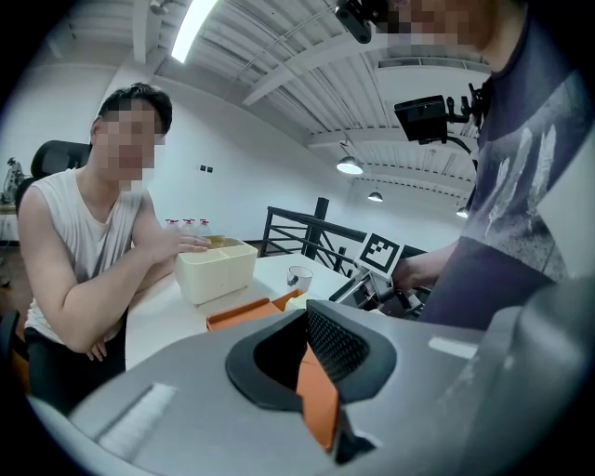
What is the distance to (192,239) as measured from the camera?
298mm

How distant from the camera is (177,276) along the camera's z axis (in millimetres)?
290

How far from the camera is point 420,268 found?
20.1 cm

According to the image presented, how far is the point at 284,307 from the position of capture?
36.9 cm

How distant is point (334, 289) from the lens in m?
0.563

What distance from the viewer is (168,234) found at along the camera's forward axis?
247mm
